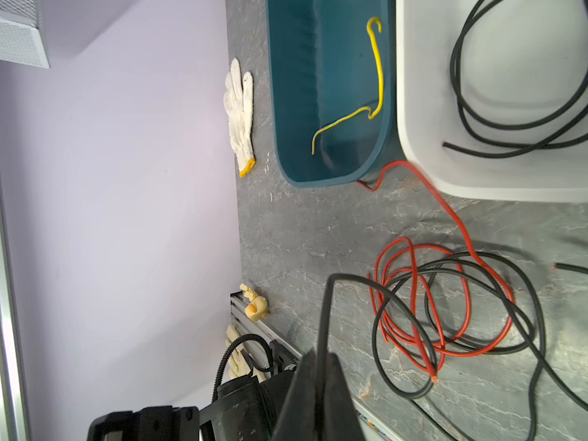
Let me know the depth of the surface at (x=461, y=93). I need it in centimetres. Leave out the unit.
18.2
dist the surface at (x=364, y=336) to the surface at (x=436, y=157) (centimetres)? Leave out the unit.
21.9
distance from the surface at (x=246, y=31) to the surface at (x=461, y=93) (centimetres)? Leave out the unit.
45.1
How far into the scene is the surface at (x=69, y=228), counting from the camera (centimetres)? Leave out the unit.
52.7
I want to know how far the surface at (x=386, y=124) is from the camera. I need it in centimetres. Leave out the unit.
18.0
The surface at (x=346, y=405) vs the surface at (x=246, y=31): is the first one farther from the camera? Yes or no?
No
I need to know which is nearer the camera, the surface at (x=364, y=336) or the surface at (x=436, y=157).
surface at (x=436, y=157)
